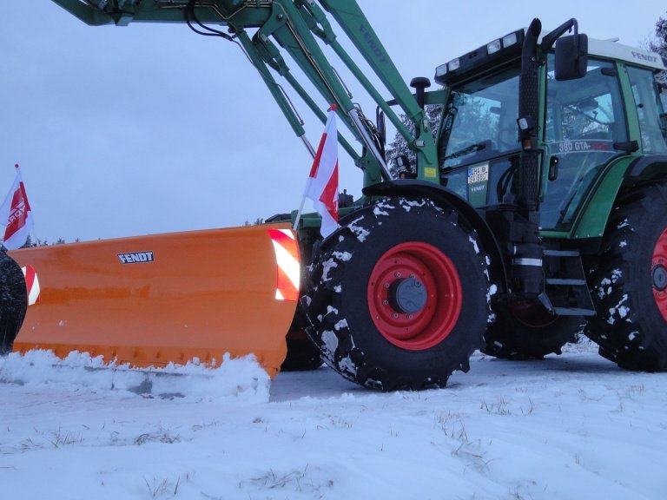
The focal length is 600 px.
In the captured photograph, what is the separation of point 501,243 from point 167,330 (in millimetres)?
2471

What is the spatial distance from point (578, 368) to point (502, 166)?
2.07 m

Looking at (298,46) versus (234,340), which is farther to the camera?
(298,46)

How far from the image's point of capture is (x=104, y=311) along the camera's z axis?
436cm

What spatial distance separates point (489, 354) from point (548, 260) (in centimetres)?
197

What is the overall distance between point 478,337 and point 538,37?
2.30m

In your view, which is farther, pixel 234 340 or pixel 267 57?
pixel 267 57

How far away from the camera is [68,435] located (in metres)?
2.35

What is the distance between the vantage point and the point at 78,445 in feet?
7.11

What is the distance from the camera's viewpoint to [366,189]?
4023mm

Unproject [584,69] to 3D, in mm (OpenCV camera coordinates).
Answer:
(1762, -1267, 4194)

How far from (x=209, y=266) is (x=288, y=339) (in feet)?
5.77

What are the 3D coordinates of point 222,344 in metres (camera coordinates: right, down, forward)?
(-0.66, 0.56, 3.61)

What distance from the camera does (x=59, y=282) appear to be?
15.7ft

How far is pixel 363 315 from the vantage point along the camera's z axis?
358cm

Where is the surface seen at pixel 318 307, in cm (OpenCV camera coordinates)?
(-9, 35, 364)

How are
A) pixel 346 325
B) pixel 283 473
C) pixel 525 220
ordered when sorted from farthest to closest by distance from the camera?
pixel 525 220 → pixel 346 325 → pixel 283 473

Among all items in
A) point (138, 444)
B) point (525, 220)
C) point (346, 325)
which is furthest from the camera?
point (525, 220)

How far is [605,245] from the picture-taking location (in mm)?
4860

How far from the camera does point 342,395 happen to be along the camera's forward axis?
3527mm

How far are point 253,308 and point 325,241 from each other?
0.61 m

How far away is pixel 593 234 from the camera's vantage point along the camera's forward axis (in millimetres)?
4699

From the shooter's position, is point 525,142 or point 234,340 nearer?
point 234,340
